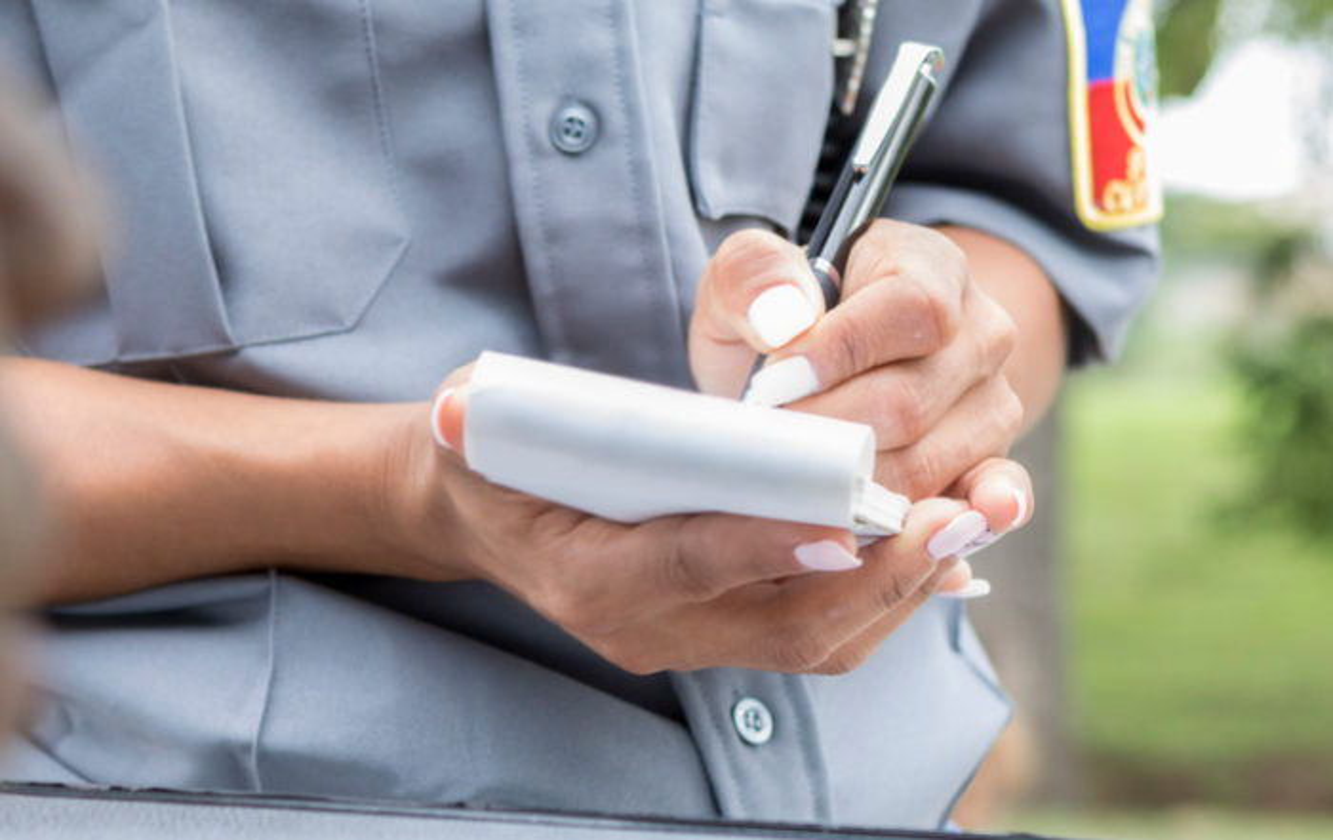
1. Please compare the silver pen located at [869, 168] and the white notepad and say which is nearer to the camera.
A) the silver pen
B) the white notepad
B
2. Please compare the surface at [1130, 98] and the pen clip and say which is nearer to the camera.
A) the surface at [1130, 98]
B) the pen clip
B
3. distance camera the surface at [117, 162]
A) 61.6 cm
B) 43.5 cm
B
